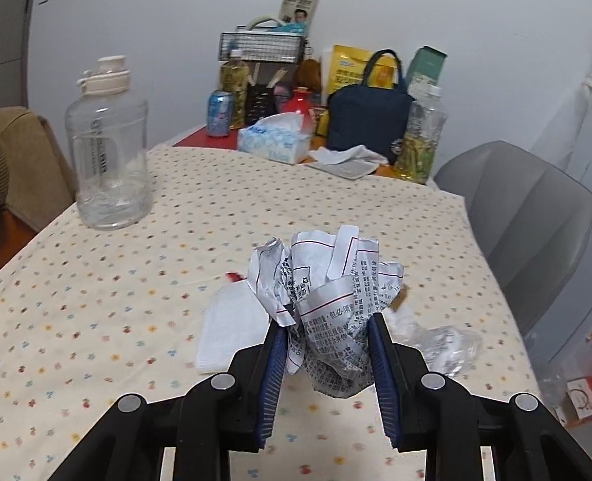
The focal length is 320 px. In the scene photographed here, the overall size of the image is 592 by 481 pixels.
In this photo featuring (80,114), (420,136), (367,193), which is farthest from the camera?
(420,136)

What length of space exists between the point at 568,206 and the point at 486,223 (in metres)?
0.24

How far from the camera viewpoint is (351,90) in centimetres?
71.2

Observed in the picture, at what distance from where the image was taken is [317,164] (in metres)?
0.68

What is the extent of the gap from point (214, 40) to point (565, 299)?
64.97 inches

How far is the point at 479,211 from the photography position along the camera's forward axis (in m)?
0.75

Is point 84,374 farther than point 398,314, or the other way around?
point 398,314

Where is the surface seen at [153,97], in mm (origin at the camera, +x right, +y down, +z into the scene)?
(-571, -554, 1064)

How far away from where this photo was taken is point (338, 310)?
10.7 cm

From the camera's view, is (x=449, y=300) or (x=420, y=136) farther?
(x=420, y=136)

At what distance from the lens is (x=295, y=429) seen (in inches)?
8.29

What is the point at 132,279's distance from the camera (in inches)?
12.57

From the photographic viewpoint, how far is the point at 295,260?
117mm

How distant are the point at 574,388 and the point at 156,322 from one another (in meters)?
1.55

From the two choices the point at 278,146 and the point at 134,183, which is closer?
the point at 134,183

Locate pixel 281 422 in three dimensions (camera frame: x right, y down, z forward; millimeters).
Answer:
(-14, 140, 214)

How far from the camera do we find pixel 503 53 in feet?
2.65

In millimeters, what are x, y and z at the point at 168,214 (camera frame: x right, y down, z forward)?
(-187, -38, 437)

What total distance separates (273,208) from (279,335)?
0.39 meters

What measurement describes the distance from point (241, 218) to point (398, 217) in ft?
0.87

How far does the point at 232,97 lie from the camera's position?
0.74 meters

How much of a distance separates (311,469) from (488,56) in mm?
1241

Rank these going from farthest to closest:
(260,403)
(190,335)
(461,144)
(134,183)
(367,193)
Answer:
(461,144)
(367,193)
(134,183)
(190,335)
(260,403)
